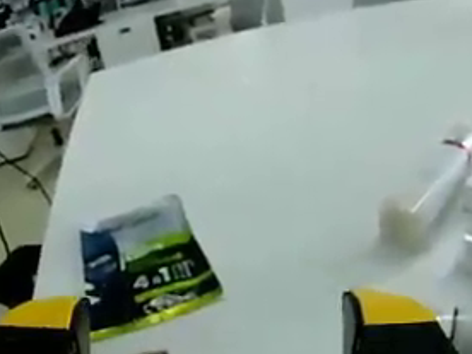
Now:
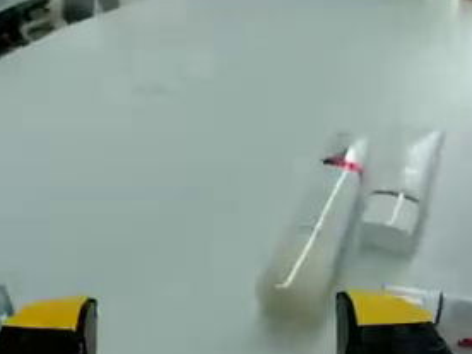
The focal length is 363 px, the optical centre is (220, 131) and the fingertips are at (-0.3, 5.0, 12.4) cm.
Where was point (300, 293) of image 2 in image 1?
[414, 221]
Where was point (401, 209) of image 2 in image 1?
out of view
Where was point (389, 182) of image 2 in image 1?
out of view
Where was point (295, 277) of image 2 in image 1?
[418, 208]
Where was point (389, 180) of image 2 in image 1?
out of view
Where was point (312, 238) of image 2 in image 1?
[432, 187]
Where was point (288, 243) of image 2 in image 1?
[411, 184]
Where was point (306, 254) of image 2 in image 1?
[427, 195]
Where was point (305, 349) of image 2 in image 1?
[408, 263]
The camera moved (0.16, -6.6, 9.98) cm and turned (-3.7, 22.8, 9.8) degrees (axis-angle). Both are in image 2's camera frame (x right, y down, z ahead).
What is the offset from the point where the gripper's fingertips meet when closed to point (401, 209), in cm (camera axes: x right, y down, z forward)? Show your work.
Same point in image 1: out of view, so can't triangulate
Depth ≈ 23.4 cm
Right of the camera ≈ 13.0 cm
Down from the camera ≈ 5.6 cm
From the fingertips = (right, down, depth) - fingertips = (13.0, 5.6, 23.4) - (-0.3, 5.0, 12.4) = (13.3, 0.6, 11.0) cm
Between the fingers? no
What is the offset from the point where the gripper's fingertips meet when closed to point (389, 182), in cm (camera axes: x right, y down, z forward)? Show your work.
Same point in image 1: out of view, so can't triangulate
Depth ≈ 26.2 cm
Right of the camera ≈ 13.3 cm
Down from the camera ≈ 4.0 cm
From the fingertips = (right, down, depth) - fingertips = (13.3, 4.0, 26.2) - (-0.3, 5.0, 12.4) = (13.6, -1.0, 13.8) cm
Between the fingers? no
